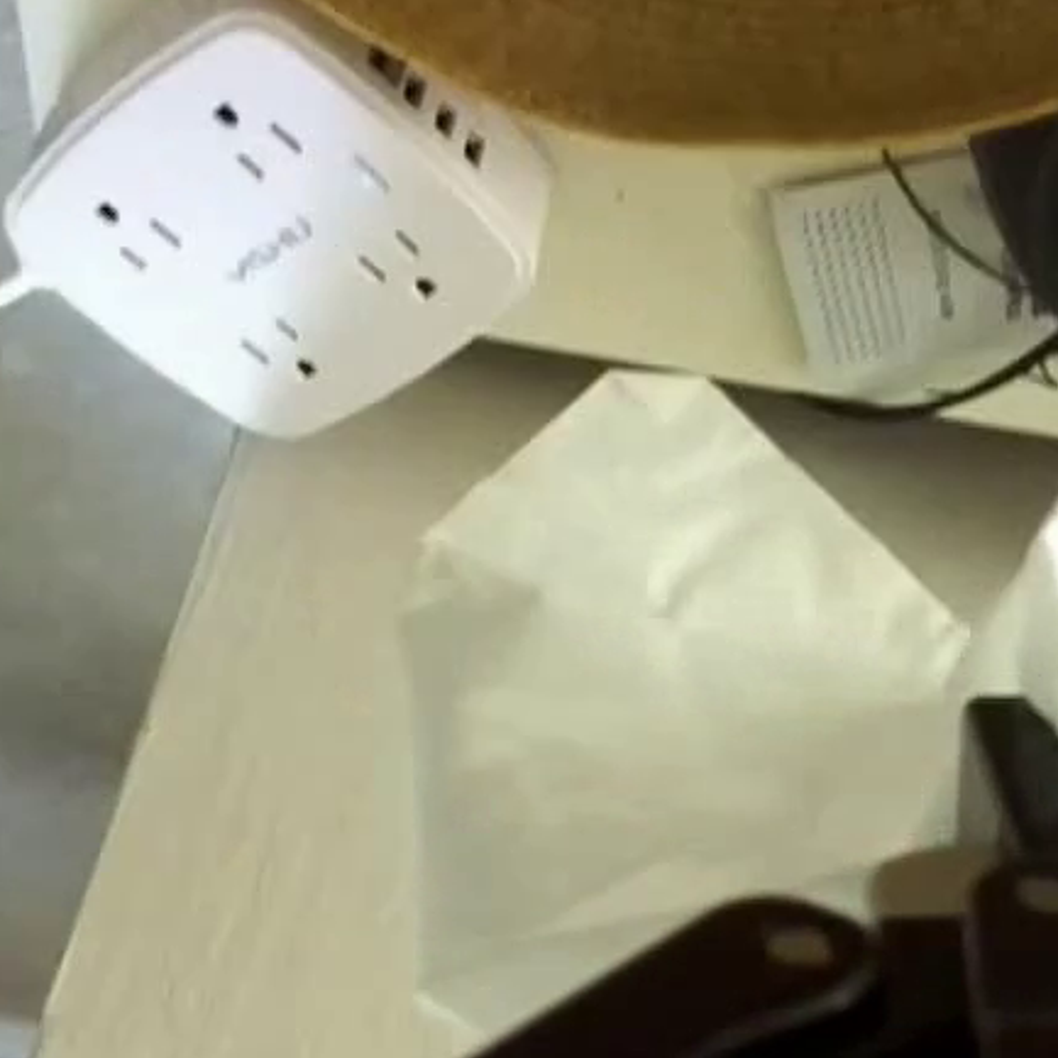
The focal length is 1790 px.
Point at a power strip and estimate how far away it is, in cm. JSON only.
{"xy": [274, 213], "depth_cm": 42.6}
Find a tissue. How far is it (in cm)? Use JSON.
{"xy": [680, 700], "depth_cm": 17.5}
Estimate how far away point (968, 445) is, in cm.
53.4
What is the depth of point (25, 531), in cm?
154.0
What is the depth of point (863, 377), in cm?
50.3
